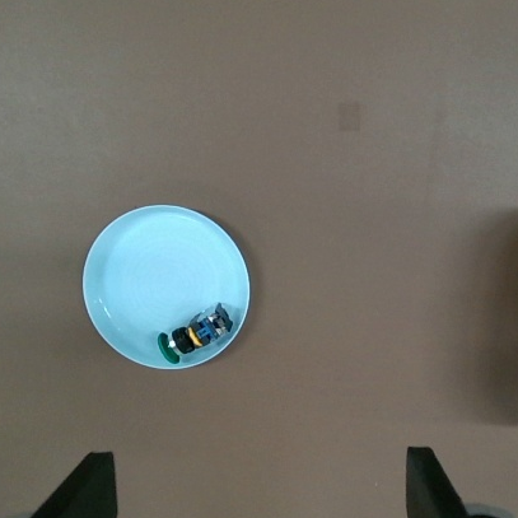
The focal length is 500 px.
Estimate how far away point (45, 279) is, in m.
0.56
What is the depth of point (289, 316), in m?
0.57
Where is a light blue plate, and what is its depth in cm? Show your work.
Pixel: (162, 264)
Opposite edges: (83, 287), (248, 287)
Span in pixels = 248 - 83 = 165 px
True span ≈ 18.5 cm
Distance from the camera = focal length × true span / span in pixels = 500 × 18.5 / 165 = 56.1 cm
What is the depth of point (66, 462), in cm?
60.5
